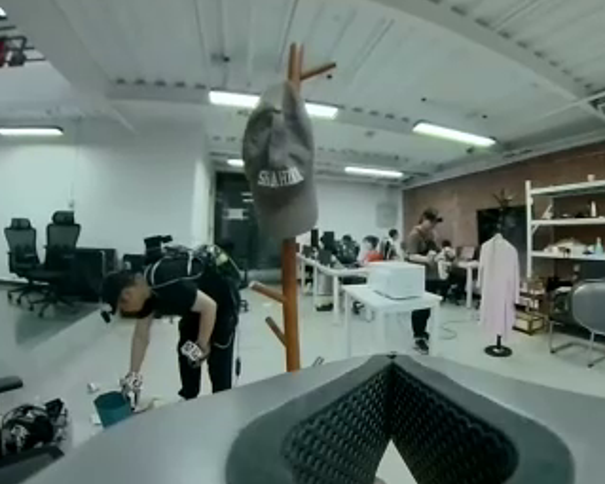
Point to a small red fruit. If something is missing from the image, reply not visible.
not visible
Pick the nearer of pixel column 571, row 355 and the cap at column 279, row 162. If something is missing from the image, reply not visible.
The cap at column 279, row 162.
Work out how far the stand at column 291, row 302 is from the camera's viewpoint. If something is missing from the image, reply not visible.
0.60 metres.
